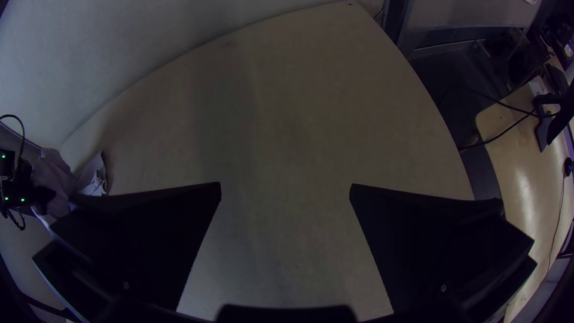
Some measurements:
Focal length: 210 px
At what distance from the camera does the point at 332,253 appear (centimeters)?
The depth is 23.0 cm.
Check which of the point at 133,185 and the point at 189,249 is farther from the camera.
I think the point at 133,185.
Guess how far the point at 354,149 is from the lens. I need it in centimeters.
Estimated at 27.5 cm.
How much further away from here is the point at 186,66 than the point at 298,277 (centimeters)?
Close to 17.6 cm.
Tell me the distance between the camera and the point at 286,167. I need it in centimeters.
Depth: 28.3 cm.
